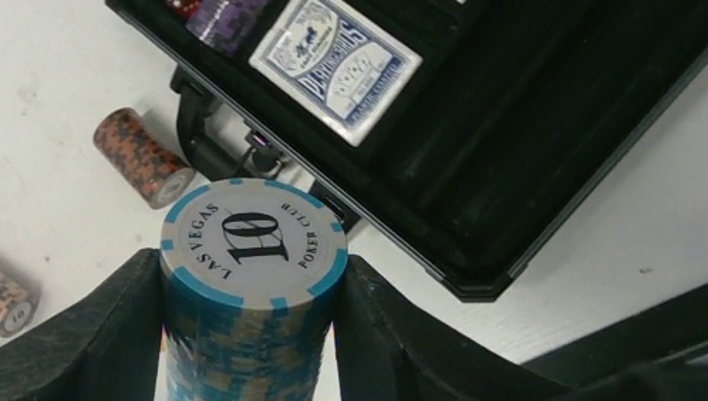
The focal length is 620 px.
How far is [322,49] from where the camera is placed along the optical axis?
0.376 m

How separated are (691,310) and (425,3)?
22.1 cm

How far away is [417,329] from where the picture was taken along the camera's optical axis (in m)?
0.098

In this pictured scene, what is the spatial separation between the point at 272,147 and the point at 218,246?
0.267m

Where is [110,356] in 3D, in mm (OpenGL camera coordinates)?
(-36, -23, -88)

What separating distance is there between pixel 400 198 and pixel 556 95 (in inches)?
3.97

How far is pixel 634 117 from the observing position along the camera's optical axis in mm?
322

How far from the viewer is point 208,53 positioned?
379mm

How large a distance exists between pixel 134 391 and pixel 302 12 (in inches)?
12.21

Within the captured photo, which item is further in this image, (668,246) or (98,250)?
(98,250)

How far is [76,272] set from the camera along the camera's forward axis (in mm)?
466

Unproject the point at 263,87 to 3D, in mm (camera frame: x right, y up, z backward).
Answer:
(-57, 71, -383)

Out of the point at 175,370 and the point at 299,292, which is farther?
the point at 175,370

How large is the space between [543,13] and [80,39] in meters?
0.334

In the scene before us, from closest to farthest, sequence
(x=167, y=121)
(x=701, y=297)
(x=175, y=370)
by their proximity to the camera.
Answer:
(x=175, y=370)
(x=701, y=297)
(x=167, y=121)

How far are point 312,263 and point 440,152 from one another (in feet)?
0.833

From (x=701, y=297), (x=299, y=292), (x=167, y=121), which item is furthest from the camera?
(x=167, y=121)

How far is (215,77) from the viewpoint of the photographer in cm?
37.7

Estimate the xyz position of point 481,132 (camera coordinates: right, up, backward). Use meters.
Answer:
(0.069, 0.038, -0.357)

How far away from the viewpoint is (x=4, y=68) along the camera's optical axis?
479mm

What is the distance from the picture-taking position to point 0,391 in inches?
2.46

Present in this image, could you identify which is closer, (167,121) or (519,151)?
(519,151)

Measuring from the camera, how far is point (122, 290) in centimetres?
11.0
